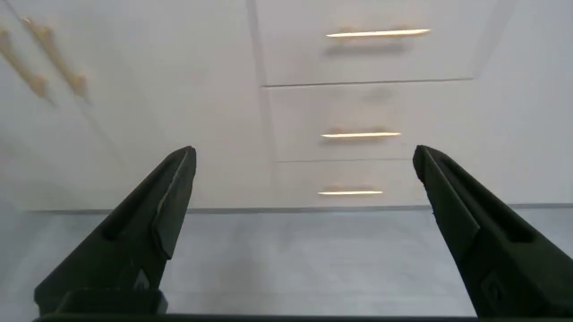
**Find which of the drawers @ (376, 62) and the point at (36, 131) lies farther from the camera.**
The point at (36, 131) is the farther one.

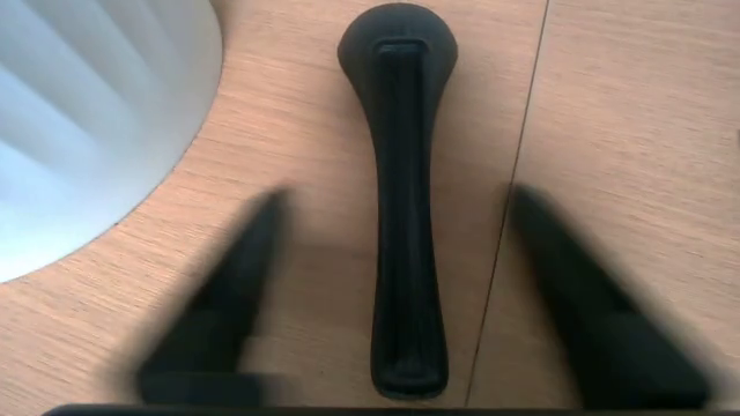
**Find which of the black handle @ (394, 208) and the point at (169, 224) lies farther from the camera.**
The point at (169, 224) is the farther one.

